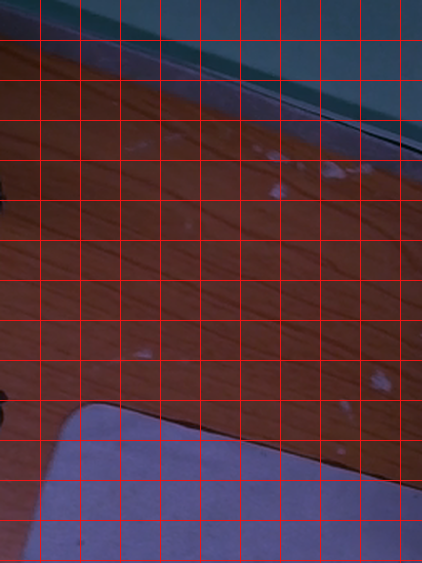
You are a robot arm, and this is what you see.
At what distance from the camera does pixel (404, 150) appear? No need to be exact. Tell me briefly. Depth: 160 mm.
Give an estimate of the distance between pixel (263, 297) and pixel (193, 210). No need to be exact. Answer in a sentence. They're about 29 mm apart.
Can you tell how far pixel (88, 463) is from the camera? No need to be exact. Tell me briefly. Roughly 156 mm.
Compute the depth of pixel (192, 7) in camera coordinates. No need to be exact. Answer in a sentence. Pixel (192, 7) sits about 162 mm away.
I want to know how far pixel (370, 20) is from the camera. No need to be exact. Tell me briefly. Roughly 174 mm from the viewpoint.
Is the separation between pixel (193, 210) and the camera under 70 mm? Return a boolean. False
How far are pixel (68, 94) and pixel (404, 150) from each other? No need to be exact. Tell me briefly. Around 84 mm, point to point.
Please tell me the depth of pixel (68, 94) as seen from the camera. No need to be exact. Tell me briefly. 156 mm.
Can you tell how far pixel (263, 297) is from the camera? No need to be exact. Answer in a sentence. Pixel (263, 297) sits about 169 mm away.
